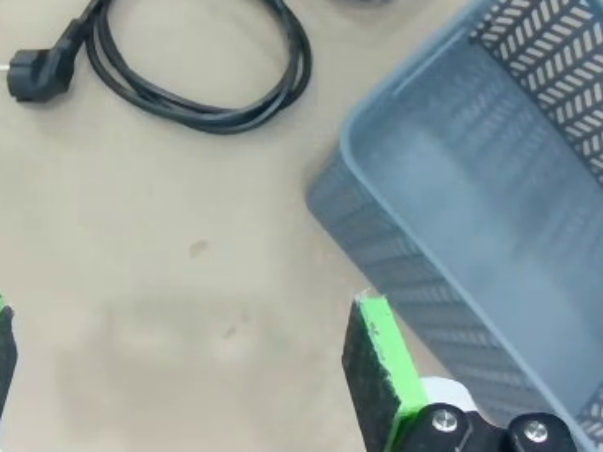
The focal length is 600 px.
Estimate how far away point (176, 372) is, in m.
0.36
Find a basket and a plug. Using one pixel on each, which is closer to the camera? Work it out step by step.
Basket: pixel (561, 234), depth ≈ 41.7 cm
Plug: pixel (40, 78), depth ≈ 37.6 cm
Depths: 37.6 < 41.7
Closer: plug
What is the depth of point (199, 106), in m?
0.41
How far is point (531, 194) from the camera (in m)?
0.42
